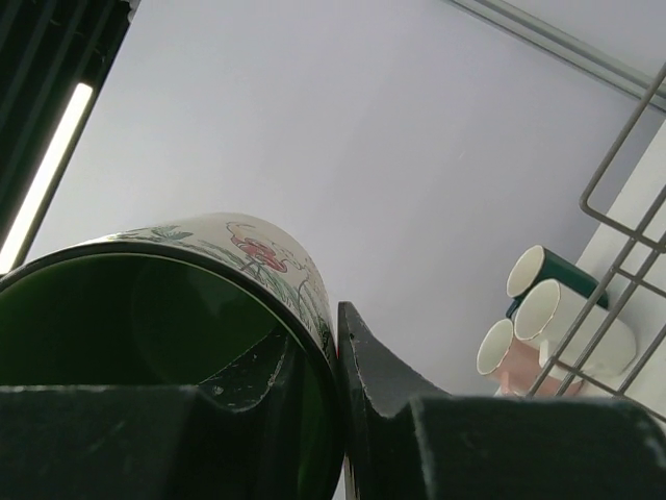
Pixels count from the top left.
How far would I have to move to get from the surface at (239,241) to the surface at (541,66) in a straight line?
approx 0.783 m

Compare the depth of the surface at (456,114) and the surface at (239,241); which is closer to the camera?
The surface at (239,241) is in front.

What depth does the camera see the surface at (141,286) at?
Roughly 0.168 m.

